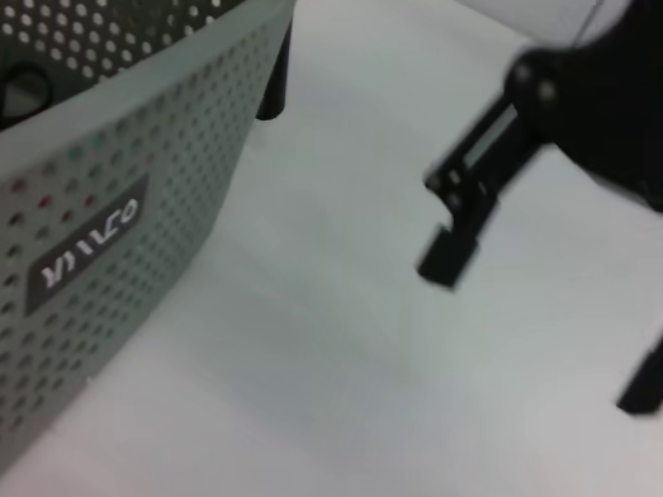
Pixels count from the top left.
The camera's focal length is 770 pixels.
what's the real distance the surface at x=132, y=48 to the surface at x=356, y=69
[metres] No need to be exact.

0.25

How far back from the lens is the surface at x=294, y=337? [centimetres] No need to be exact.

37

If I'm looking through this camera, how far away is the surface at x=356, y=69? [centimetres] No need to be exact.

62

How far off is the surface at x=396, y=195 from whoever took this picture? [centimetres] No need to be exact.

50

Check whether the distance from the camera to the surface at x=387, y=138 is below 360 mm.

no

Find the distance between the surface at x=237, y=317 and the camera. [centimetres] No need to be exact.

37

